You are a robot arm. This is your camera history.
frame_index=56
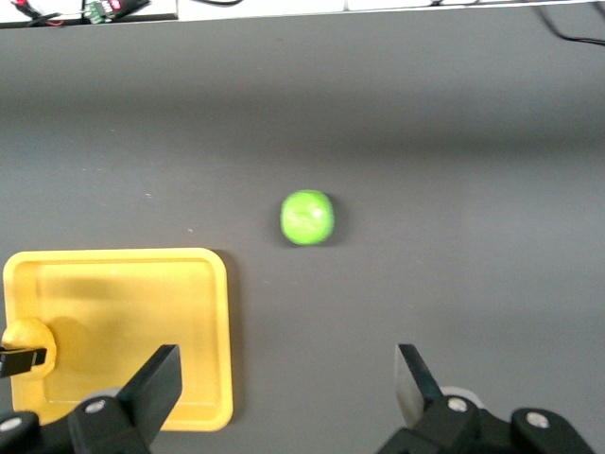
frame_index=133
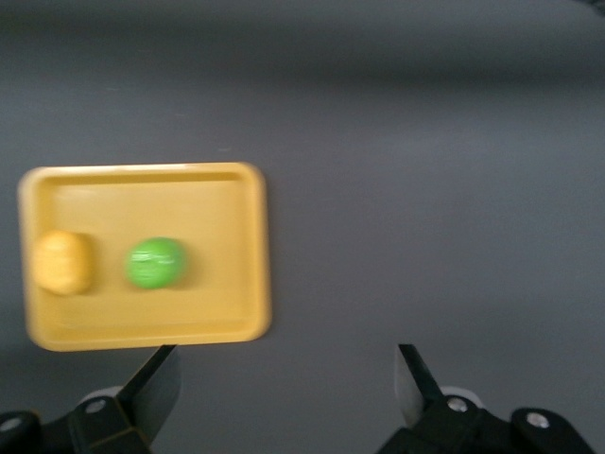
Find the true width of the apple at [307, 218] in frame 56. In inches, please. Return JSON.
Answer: {"estimate_in": 2.7}
